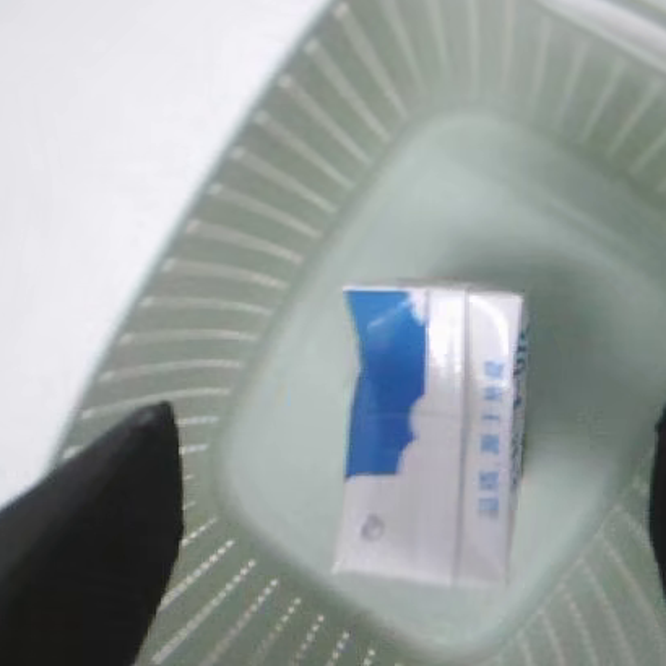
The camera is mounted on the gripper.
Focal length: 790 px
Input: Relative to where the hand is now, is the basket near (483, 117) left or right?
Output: Right
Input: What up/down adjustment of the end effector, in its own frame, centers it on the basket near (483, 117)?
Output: 2.2 cm up
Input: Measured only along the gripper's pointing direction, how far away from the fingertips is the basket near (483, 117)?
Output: Roughly 16.5 cm
